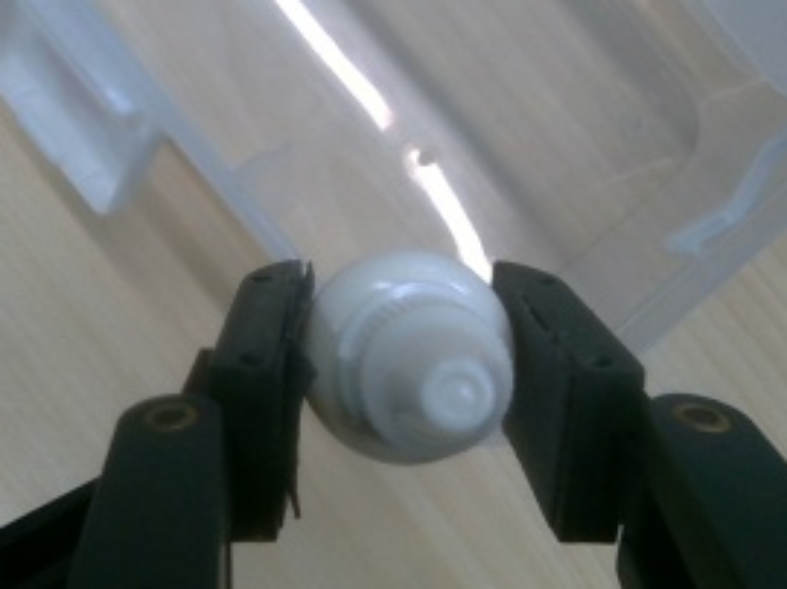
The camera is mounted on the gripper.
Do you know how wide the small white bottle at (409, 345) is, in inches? 1.1 in
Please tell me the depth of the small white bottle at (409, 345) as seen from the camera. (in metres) 0.079 m
